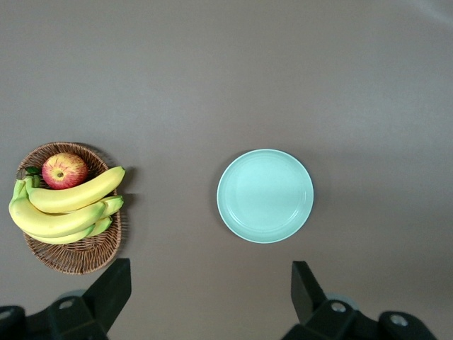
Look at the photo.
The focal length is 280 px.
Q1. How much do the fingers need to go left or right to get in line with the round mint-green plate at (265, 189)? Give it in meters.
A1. 0.086 meters to the right, more or less.

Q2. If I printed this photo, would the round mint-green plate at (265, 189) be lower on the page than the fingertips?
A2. No.

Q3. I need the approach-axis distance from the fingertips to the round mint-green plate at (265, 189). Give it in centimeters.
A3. Around 41.6 centimeters to go.

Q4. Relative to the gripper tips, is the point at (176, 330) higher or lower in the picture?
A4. The point at (176, 330) is lower in the picture.

